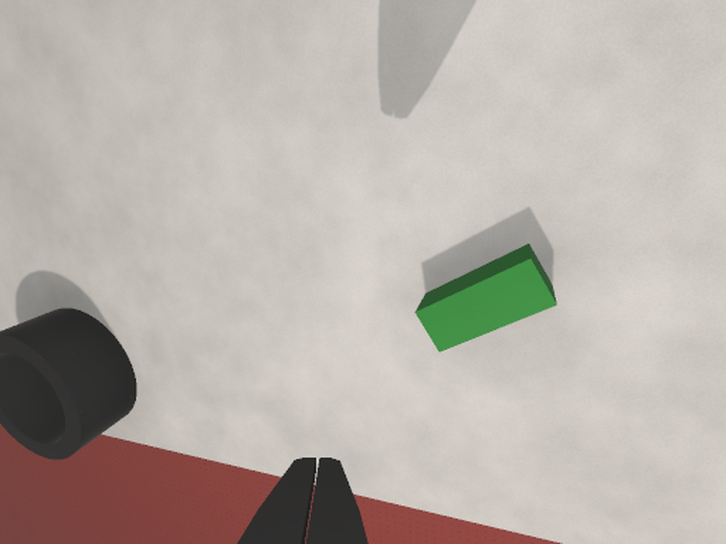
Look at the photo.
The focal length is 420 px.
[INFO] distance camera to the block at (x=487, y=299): 0.187 m
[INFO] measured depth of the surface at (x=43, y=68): 0.264 m
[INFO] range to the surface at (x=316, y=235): 0.236 m
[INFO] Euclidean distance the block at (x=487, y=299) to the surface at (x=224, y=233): 0.161 m
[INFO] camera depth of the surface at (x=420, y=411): 0.249 m
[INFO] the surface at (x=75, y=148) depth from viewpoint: 0.275 m
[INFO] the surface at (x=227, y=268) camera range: 0.264 m
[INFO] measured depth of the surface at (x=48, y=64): 0.261 m
